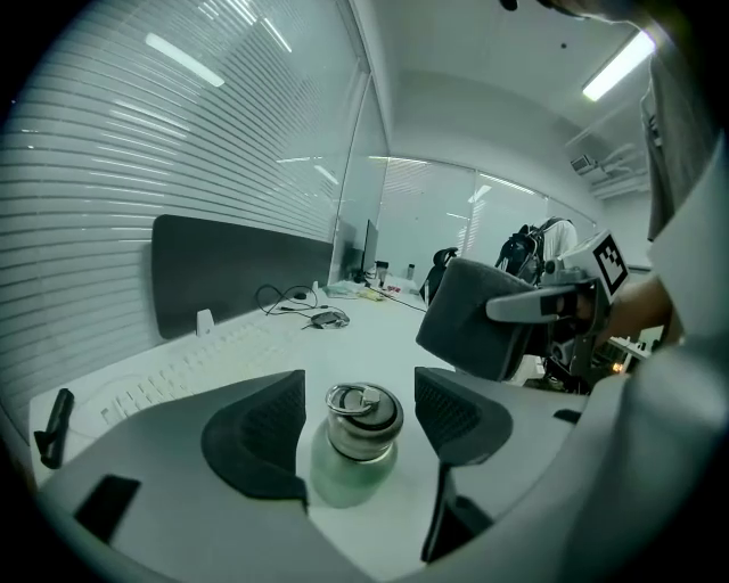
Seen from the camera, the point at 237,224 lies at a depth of 34.6 cm.
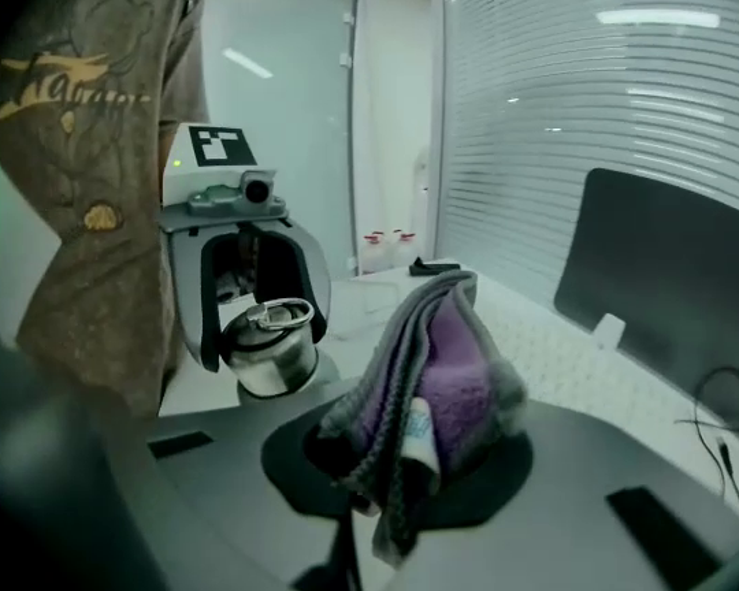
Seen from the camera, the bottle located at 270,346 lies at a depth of 9.7 cm.
